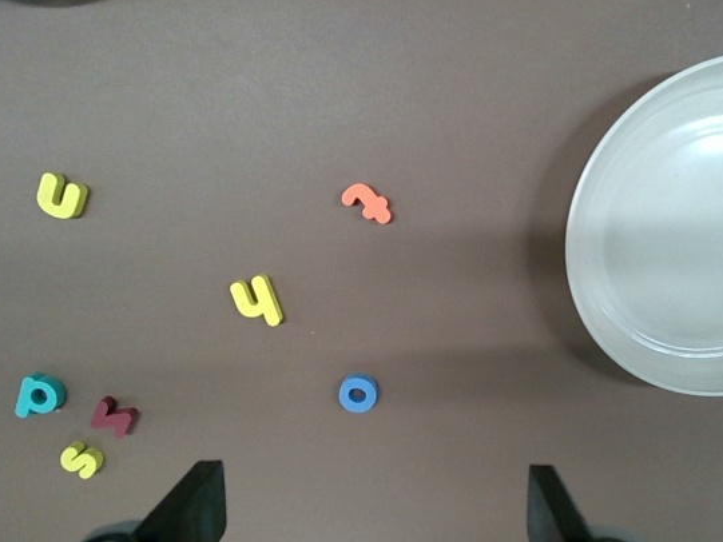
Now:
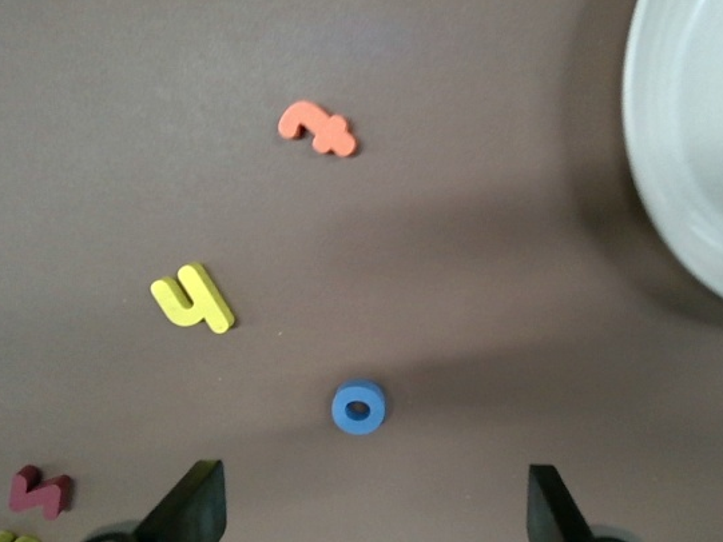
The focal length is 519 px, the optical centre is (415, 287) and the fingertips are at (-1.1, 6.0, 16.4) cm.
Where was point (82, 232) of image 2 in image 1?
[188, 240]
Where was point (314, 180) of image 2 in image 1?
[358, 233]
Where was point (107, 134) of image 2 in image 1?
[220, 178]
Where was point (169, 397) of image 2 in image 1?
[224, 364]
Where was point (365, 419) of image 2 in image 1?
[361, 402]
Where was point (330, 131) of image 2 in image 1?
[376, 206]
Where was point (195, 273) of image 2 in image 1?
[263, 281]
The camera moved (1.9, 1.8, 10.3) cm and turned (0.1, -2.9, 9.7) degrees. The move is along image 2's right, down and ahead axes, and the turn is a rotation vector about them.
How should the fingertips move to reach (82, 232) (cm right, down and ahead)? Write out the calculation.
Match in image 1: (188, 240)
Lens distortion: small
With the camera's turn undone = (188, 240) rotated by (-0.1, 2.9, -9.7) degrees = (214, 278)
Parallax in x = 214 - 82 = 132 px
Pixels from centre = 214 - 415 = -201 px
Depth = (focal length * move right - pixels from centre * move ahead) / parallax = (519 * 1.9 - (-201) * 10.3) / 132 = (986.1 - (-2070.3)) / 132 = 3056.4 / 132 = 23.2 cm
Right of the camera: about -15.1 cm
Down from the camera: about -2.5 cm
From the fingertips = (right, down, depth) - fingertips = (-15.1, -2.5, 23.2) - (-1.1, 6.0, 16.4) = (-14.0, -8.5, 6.8) cm
Would the fingertips close on that exact spot? no
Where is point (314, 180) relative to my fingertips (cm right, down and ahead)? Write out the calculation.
Match in image 1: (358, 233)
Lens distortion: small
With the camera's turn undone = (358, 233) rotated by (-0.1, 2.9, -9.7) degrees = (376, 242)
Parallax in x = 376 - 314 = 62 px
Pixels from centre = 376 - 415 = -39 px
Depth = (focal length * move right - pixels from centre * move ahead) / parallax = (519 * 1.9 - (-39) * 10.3) / 62 = (986.1 - (-401.7)) / 62 = 1387.8 / 62 = 22.4 cm
Right of the camera = (x - centre x) * depth / focal length = (314 - 415) * 22.4 / 519 = -4.4 cm
Down from the camera = (y - centre y) * depth / focal length = (180 - 287) * 22.4 / 519 = -4.6 cm
From the fingertips = (right, down, depth) - fingertips = (-4.4, -4.6, 22.4) - (-1.1, 6.0, 16.4) = (-3.3, -10.6, 6.0) cm
Would the fingertips close on that exact spot? no
